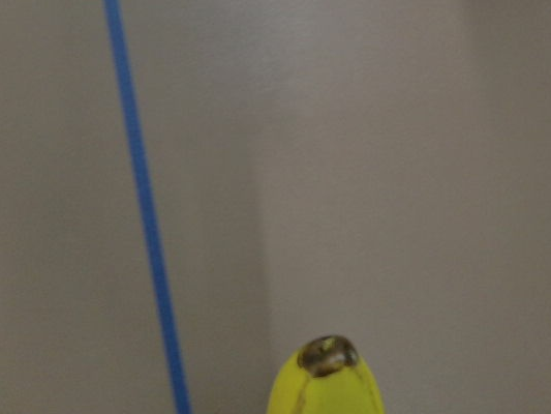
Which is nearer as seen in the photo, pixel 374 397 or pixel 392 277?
pixel 374 397

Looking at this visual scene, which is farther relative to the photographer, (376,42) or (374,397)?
(376,42)

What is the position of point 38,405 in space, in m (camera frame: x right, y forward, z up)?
(-0.157, 0.322, -0.131)

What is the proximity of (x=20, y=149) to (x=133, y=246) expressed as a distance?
0.325ft

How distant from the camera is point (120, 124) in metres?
0.317

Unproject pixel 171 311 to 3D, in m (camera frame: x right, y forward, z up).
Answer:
(-0.069, 0.321, -0.069)

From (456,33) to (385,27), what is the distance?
1.93 inches

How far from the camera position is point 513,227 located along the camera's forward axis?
12.70 inches

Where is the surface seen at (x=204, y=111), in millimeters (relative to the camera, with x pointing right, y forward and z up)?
(-48, 317, 64)

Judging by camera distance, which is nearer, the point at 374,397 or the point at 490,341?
the point at 374,397

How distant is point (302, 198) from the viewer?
0.320m

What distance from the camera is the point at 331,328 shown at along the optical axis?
322 millimetres

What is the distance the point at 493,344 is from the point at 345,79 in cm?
20.5

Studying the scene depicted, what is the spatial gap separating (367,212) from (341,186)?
0.081ft

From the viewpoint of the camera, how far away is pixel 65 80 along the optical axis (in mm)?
315

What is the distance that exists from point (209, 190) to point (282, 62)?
0.099 m

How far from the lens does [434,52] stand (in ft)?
1.044

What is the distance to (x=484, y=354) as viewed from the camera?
32.5 cm

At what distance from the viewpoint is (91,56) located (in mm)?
315

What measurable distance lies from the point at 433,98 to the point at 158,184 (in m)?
0.194

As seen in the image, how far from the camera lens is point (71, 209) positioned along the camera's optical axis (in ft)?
1.044
